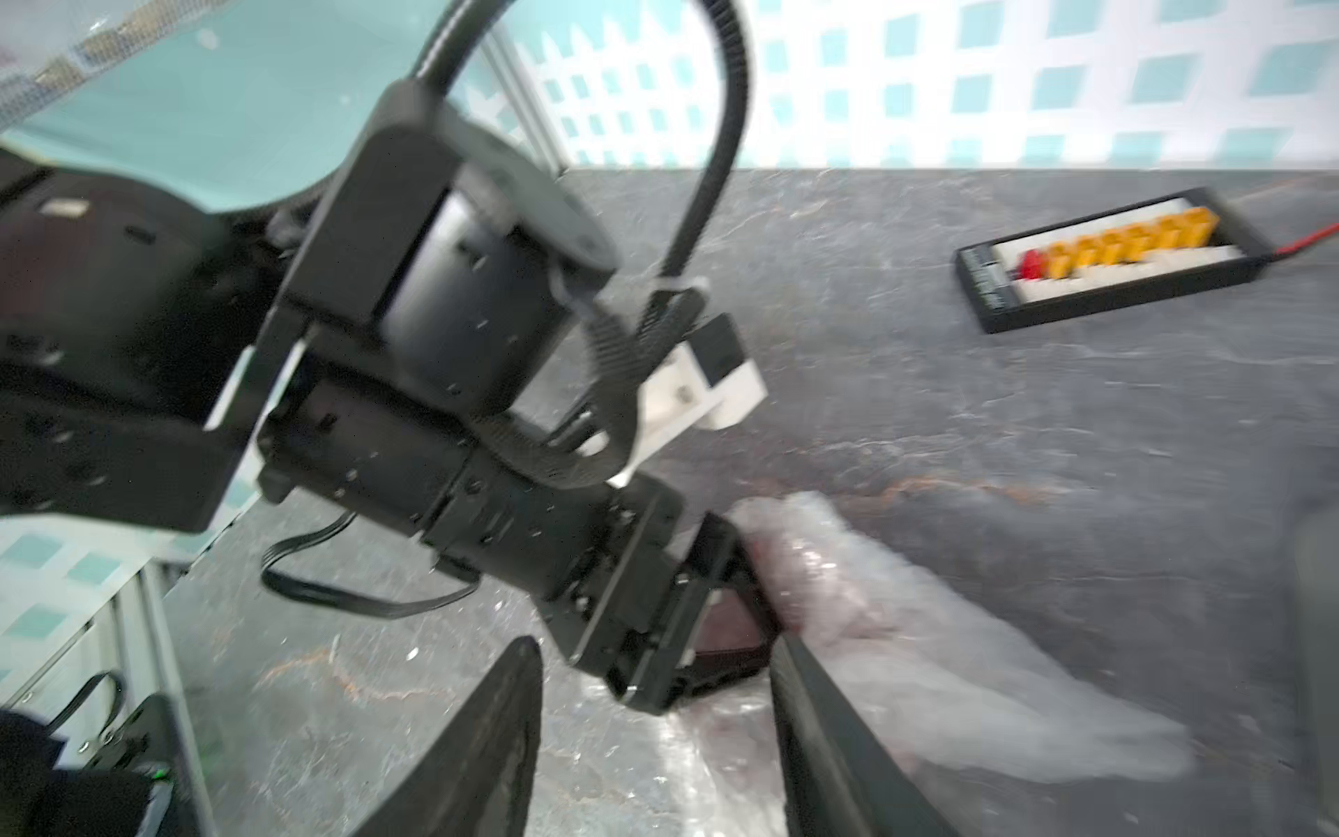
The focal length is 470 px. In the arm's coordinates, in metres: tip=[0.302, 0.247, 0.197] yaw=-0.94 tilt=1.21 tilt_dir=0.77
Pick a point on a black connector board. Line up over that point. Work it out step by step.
Black connector board: at (1011, 300)
Spot straight below the gripper: (756, 748)
Gap right in the picture ≈ 0.187 m
Gap up in the picture ≈ 0.231 m
Picture right, in the arm's axes = (cos(yaw), sin(yaw)) = (cos(-0.94), sin(-0.94)) = (0.590, -0.808)
Picture up, in the arm's axes = (-sin(yaw), cos(yaw)) = (0.808, 0.590)
Move = gap right * picture right + gap up * picture up = 0.187 * (0.590, -0.808) + 0.231 * (0.808, 0.590) = (0.297, -0.015) m
Goal = tip + move = (0.302, 0.247) + (0.297, -0.015) = (0.599, 0.232) m
Distance to move = sqrt(0.297^2 + (-0.015)^2) = 0.297 m
Already lined up (within 0.02 m)? 0.297 >= 0.02, so no
